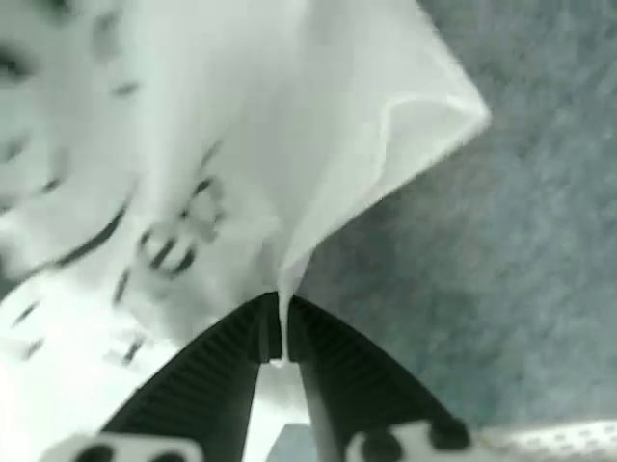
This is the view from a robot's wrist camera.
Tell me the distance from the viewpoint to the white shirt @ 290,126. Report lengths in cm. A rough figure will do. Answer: 14
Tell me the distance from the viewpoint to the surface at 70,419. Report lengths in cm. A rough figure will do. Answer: 18
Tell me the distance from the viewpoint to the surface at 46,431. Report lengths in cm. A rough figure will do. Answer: 18
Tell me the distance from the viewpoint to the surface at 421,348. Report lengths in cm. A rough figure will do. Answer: 18
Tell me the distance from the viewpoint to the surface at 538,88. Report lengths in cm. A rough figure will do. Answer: 13
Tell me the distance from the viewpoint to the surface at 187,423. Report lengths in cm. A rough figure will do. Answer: 9
